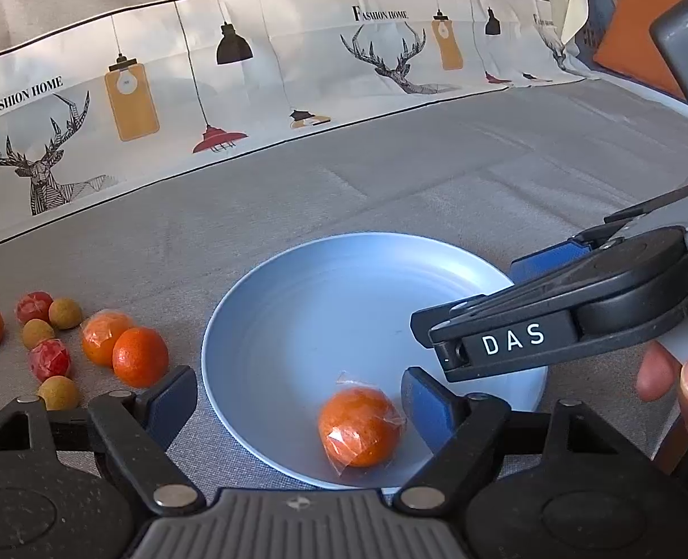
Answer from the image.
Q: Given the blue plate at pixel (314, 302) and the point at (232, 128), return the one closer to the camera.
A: The nearer one is the blue plate at pixel (314, 302).
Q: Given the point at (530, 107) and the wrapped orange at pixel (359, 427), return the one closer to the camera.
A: The nearer one is the wrapped orange at pixel (359, 427).
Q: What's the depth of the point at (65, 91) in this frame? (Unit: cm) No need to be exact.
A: Roughly 45cm.
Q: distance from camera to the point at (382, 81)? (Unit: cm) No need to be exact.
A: Roughly 70cm.
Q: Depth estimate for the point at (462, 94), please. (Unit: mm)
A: Maybe 704mm.
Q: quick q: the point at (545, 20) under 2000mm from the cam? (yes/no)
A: Yes.
